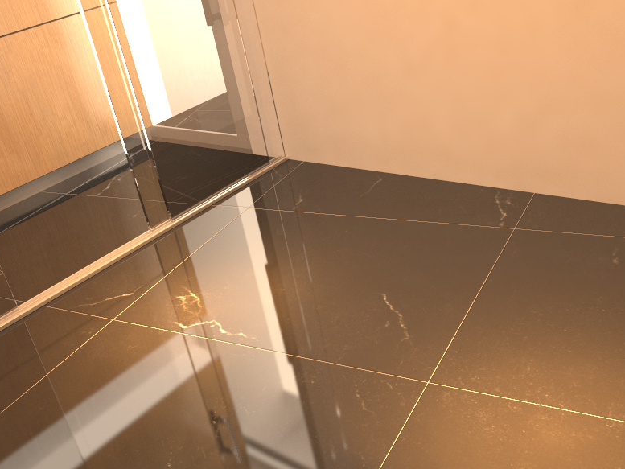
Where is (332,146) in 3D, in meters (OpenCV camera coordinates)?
(0.11, -0.48, 3.83)

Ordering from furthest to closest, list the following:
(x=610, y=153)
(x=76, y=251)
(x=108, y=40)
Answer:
(x=76, y=251) > (x=108, y=40) > (x=610, y=153)

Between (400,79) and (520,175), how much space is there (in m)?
0.71

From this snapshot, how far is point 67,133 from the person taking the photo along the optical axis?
4.38 metres

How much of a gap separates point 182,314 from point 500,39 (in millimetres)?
1710

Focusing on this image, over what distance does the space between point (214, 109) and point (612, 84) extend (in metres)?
1.87

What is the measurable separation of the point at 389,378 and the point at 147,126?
1771 mm

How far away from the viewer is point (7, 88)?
4042 millimetres

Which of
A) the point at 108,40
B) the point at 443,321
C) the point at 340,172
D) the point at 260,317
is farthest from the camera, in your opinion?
the point at 340,172

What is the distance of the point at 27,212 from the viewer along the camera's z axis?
4.08 metres

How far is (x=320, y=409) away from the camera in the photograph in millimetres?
2163

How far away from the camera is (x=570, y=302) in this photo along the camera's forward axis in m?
2.42

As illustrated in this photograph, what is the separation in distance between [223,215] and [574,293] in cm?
177

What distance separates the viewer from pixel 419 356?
2.30 metres

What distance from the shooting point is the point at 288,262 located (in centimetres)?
301

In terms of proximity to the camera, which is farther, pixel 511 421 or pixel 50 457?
pixel 50 457

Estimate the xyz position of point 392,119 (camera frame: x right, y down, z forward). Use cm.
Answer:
(39, -56, 349)

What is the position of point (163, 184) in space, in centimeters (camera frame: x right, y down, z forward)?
(-72, -24, 346)

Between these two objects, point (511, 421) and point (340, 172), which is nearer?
point (511, 421)

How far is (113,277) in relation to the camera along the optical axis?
3179 mm

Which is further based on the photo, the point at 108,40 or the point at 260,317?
the point at 108,40

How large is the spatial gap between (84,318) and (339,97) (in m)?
1.67

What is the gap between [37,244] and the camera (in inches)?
144
